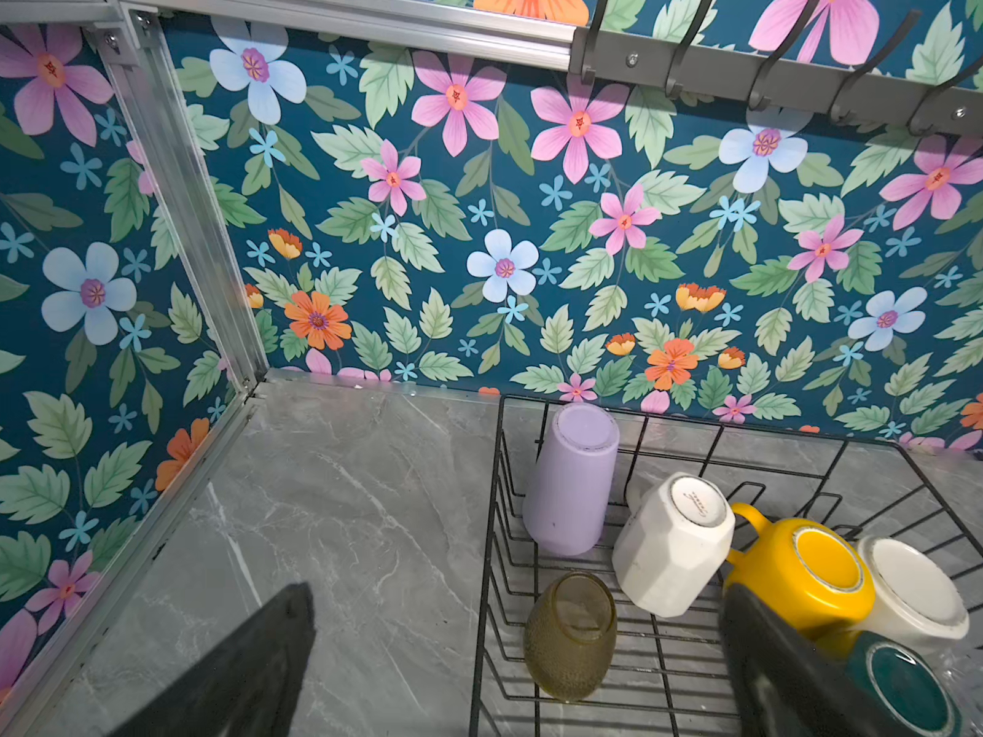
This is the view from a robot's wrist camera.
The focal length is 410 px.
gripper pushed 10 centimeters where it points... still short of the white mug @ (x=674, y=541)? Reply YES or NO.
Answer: YES.
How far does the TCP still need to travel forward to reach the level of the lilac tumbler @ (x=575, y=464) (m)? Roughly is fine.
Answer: Approximately 0.22 meters.
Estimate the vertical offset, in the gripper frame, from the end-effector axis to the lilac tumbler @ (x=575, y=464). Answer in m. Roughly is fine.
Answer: Down: 0.14 meters.
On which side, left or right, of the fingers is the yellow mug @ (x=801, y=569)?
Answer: Right.
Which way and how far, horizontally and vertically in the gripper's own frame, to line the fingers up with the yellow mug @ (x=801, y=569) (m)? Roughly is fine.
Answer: Right: 0.22 meters, down: 0.18 meters.
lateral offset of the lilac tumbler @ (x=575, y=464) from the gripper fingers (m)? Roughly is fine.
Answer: Right: 0.05 meters.
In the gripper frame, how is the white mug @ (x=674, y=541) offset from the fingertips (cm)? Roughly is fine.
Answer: Right: 13 centimeters, down: 17 centimeters, forward: 17 centimeters.
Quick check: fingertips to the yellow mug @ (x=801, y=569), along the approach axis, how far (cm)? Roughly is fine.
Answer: Approximately 16 centimeters.
